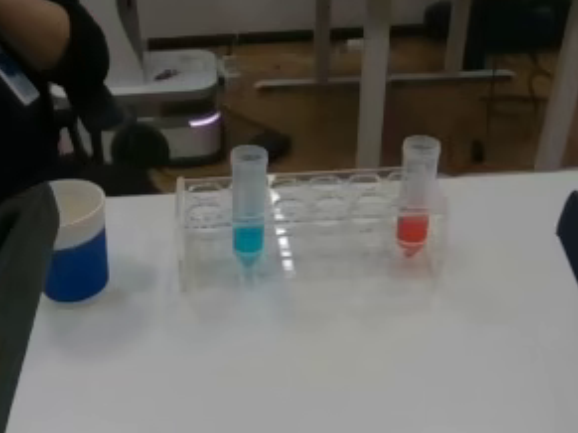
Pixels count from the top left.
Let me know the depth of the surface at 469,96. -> 2840 mm.
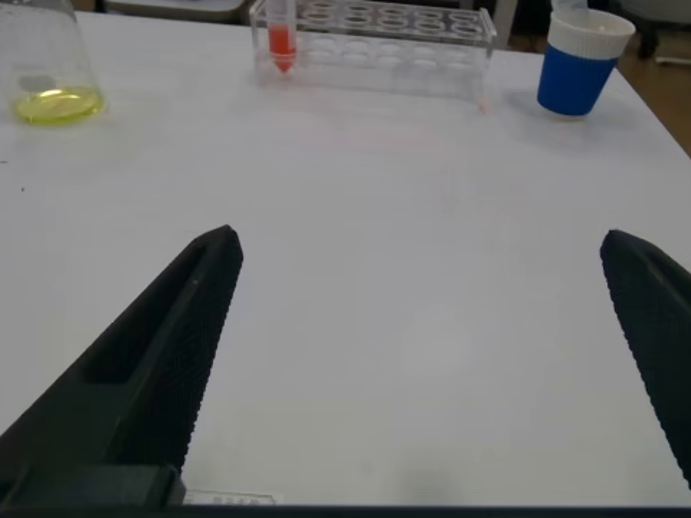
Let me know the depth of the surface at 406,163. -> 406 mm.
